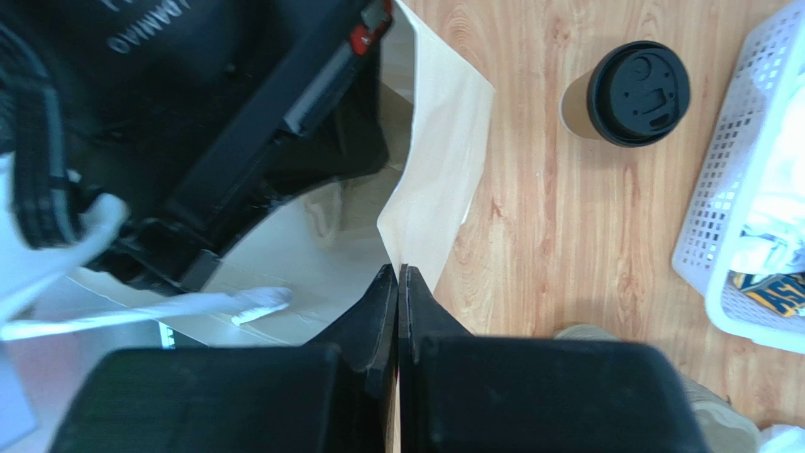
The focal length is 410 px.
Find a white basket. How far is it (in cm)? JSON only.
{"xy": [770, 67], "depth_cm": 38.1}
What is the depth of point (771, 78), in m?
0.373
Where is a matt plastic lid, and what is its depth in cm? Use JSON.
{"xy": [638, 93], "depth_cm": 33.7}
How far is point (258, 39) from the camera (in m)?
0.097
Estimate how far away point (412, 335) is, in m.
0.082
